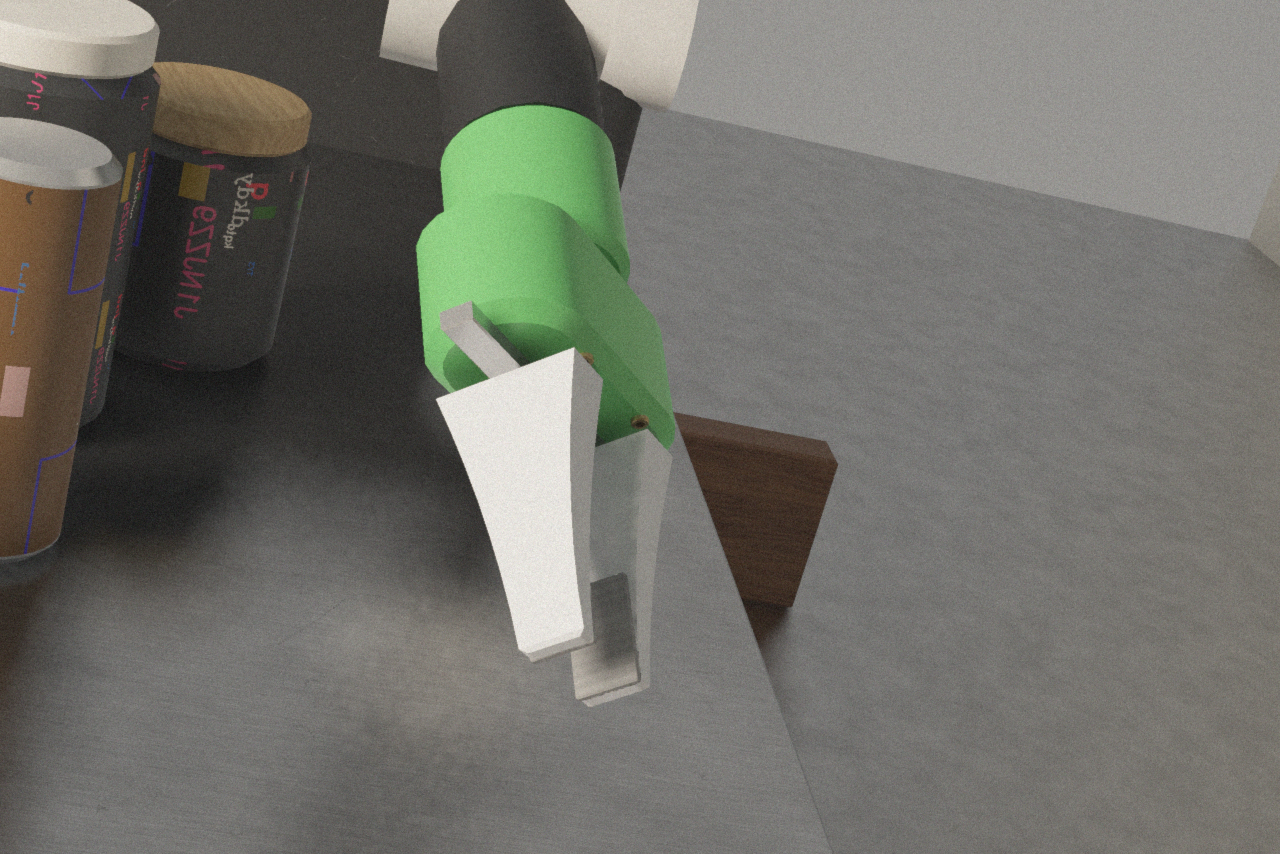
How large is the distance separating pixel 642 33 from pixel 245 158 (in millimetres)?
180

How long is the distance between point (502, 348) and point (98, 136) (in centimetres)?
25.4

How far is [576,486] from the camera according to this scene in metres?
0.513

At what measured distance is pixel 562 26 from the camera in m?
0.607

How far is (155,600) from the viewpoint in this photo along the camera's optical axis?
0.676 m

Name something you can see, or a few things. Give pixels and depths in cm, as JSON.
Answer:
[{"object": "jar", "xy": [214, 220], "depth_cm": 82.1}]

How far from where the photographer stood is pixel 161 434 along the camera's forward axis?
31.10 inches

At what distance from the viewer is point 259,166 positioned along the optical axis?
2.697ft

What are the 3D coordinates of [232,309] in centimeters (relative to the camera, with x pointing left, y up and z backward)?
(16.3, 4.7, -84.2)

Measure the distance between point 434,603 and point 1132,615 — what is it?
250.3 cm

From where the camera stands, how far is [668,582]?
78.6 centimetres

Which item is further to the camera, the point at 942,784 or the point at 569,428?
the point at 942,784

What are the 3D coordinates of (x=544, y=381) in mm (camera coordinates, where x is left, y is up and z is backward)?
(24, 11, -523)

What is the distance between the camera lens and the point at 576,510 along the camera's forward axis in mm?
510

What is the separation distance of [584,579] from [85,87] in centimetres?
30.1

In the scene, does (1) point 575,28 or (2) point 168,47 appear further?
(2) point 168,47

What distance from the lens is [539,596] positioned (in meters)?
0.503

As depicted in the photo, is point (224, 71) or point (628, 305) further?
point (224, 71)
